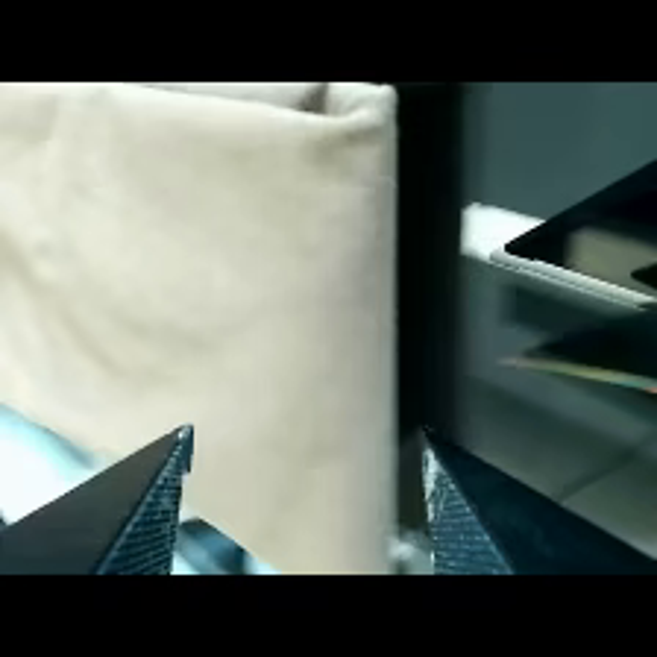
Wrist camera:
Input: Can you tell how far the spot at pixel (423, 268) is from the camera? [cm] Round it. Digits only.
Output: 16
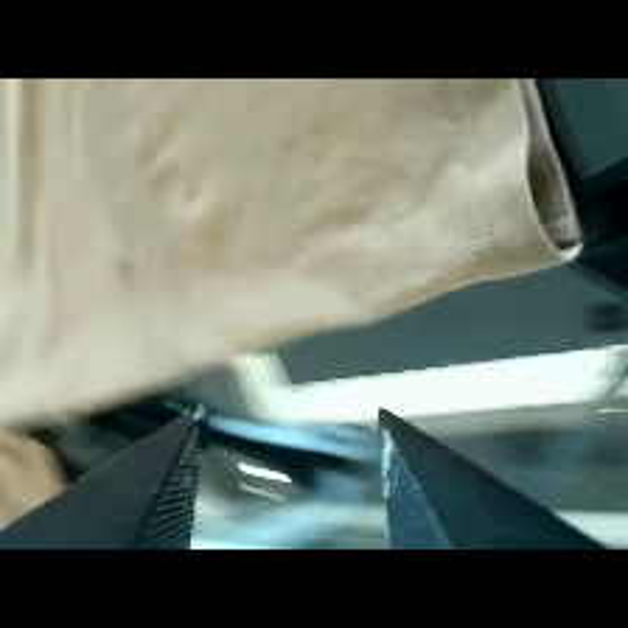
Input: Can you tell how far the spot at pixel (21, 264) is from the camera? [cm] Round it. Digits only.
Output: 39
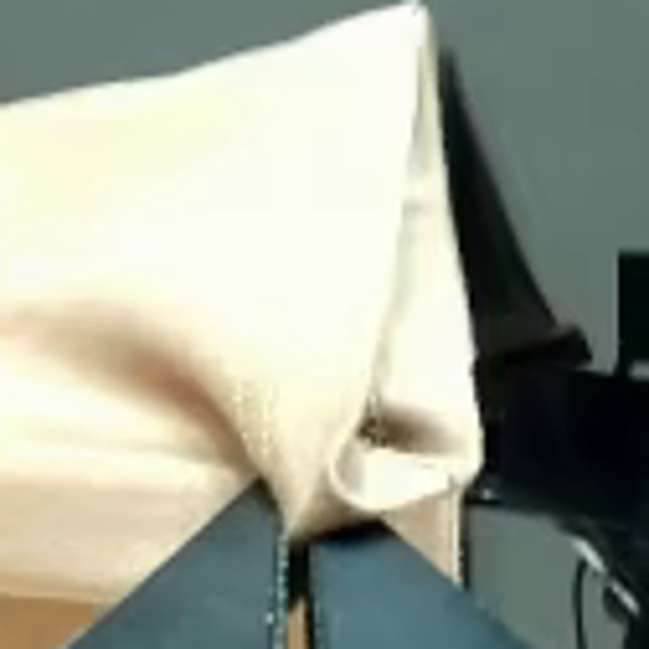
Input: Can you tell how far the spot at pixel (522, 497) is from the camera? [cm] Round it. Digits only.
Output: 28
